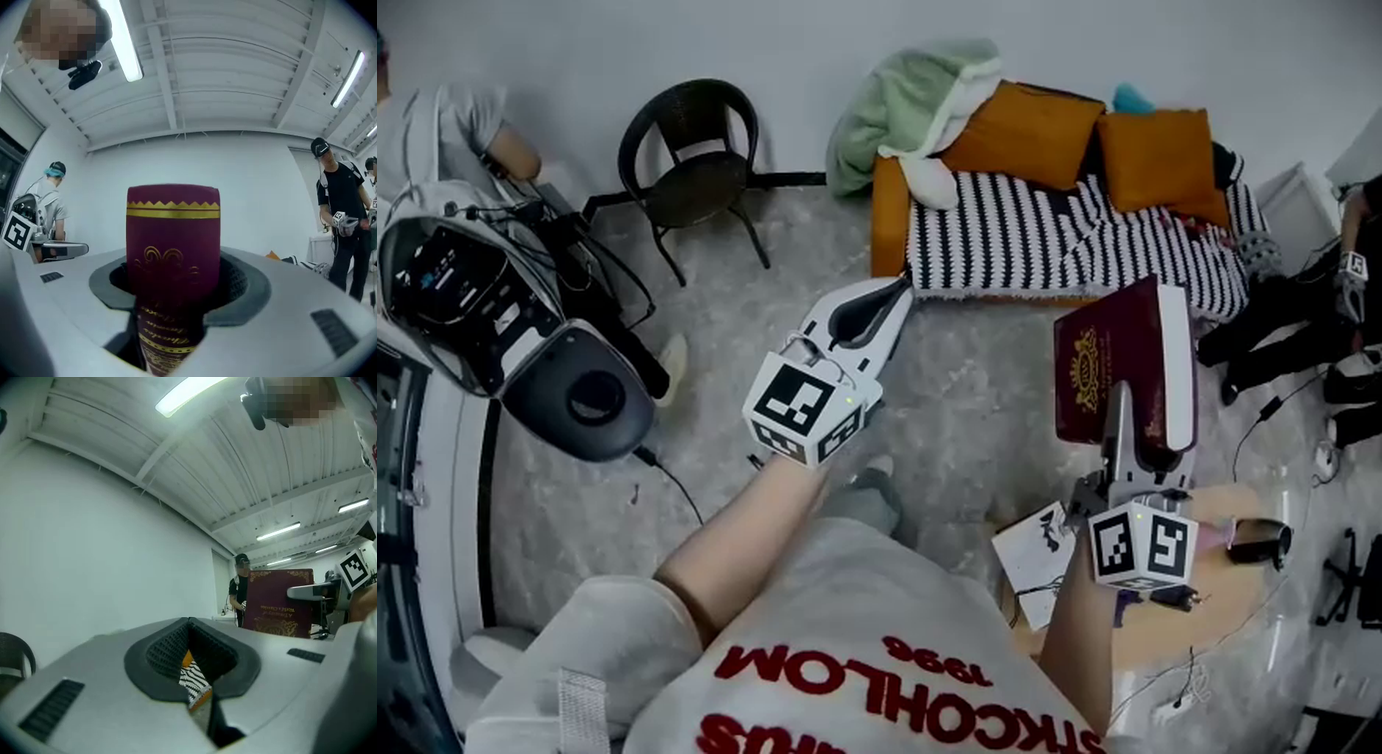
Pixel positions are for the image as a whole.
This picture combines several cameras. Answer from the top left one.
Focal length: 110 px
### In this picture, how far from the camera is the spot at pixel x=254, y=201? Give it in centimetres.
148.1

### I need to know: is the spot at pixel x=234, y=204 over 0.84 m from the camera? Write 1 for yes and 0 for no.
1

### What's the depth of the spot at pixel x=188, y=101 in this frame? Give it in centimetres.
147.2

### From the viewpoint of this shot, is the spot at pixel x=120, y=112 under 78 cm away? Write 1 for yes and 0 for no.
0

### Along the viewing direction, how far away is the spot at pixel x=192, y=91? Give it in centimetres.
133.6

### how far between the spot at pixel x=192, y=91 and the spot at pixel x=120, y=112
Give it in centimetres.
119.8

